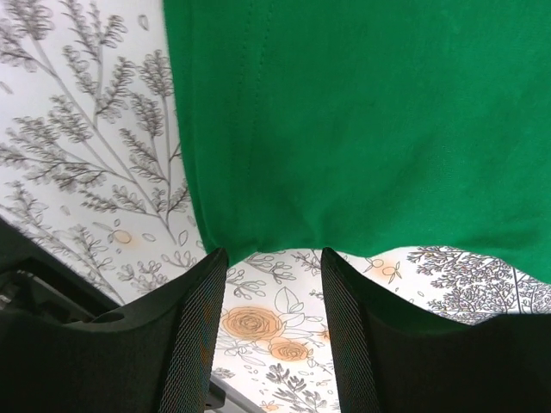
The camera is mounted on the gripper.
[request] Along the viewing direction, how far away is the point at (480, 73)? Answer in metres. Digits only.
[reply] 0.11
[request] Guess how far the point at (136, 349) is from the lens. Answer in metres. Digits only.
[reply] 0.06
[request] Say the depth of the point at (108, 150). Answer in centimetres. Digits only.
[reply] 14
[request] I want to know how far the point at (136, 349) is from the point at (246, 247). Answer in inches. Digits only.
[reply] 4
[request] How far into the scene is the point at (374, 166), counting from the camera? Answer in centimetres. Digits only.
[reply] 13
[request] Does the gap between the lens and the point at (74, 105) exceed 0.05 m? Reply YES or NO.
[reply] YES
